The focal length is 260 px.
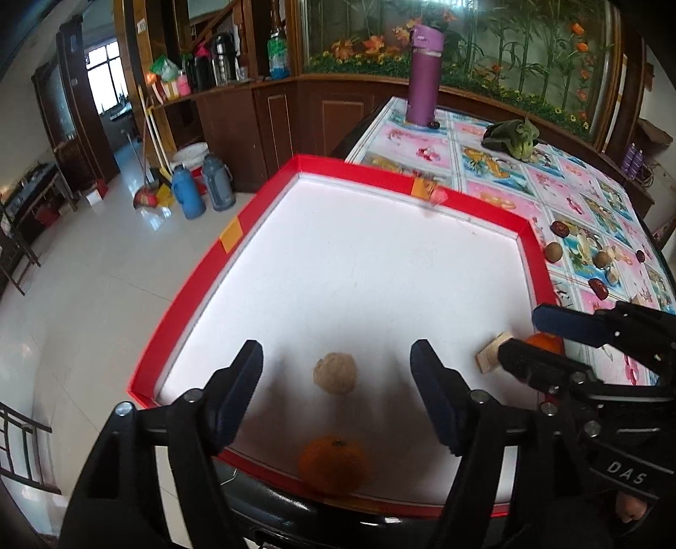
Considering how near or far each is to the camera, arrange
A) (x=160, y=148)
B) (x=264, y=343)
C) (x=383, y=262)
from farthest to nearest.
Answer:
(x=160, y=148)
(x=383, y=262)
(x=264, y=343)

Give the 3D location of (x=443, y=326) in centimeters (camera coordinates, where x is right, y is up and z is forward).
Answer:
(7.5, -3.3, 16.6)

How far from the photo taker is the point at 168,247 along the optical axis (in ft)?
4.293

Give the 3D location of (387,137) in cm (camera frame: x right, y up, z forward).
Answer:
(8.5, 22.9, 37.4)

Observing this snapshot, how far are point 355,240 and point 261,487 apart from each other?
192mm

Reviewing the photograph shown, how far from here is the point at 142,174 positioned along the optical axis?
207.4 centimetres

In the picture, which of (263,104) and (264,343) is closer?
(264,343)

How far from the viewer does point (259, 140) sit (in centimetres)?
127.4

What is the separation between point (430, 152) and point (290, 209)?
0.269 m

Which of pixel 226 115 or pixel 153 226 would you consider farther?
pixel 153 226

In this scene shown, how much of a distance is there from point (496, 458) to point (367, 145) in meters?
0.379

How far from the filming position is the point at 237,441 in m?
0.118

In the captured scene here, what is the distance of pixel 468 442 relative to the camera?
0.188 ft

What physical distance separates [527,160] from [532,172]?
3.7 cm

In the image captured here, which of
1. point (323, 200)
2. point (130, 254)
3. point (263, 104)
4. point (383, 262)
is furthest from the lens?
point (130, 254)

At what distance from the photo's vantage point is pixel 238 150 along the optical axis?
4.436 feet

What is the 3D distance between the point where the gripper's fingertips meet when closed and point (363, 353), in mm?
31

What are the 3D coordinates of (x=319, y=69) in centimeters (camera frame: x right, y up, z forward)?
(-8.4, 111.6, 105.1)

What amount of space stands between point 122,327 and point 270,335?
1.328 metres

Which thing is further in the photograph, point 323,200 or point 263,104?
point 263,104

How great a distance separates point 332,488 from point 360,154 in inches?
13.77

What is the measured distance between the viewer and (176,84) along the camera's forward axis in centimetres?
103.5

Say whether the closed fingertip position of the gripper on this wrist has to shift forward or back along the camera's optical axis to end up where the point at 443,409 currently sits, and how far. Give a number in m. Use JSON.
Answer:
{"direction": "back", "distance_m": 0.058}

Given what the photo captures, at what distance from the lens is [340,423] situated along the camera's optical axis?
12.8 centimetres

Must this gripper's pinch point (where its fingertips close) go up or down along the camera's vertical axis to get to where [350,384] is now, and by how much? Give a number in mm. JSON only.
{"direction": "down", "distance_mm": 23}

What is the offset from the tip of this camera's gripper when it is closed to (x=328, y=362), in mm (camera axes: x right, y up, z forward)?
(-3, -10, 2)

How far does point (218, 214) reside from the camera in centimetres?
147.8
